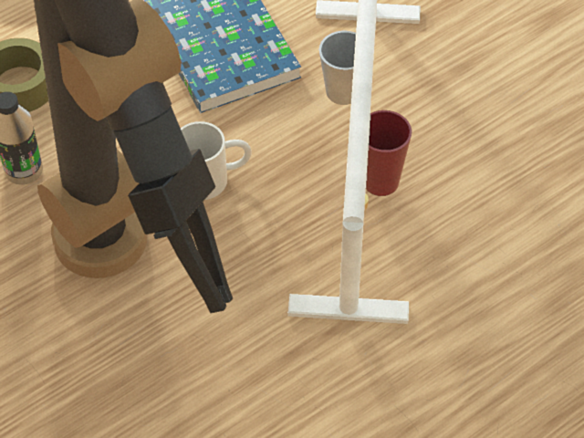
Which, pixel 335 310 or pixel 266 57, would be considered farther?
pixel 266 57

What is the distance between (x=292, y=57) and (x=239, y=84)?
3.67 inches

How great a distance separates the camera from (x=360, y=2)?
1.996m

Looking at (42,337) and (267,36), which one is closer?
(42,337)

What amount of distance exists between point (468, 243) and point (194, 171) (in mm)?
491

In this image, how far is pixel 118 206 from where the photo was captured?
6.296ft

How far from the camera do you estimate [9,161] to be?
2.047m

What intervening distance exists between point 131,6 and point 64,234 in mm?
430

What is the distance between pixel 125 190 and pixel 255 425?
349 millimetres

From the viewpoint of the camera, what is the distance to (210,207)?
2066 mm

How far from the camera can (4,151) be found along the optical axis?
2.033 m

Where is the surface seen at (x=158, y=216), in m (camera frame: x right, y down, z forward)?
(-0.151, -0.003, 1.654)

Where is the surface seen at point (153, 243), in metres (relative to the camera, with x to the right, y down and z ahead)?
(-0.191, 0.033, 2.031)

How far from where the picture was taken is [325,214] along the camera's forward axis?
6.752 feet

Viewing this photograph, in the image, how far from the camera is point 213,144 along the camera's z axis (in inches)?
81.54

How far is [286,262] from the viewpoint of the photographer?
2.012 m

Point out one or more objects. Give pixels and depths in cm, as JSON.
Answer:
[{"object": "cup", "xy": [386, 151], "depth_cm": 193.1}]

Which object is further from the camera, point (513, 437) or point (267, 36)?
point (267, 36)
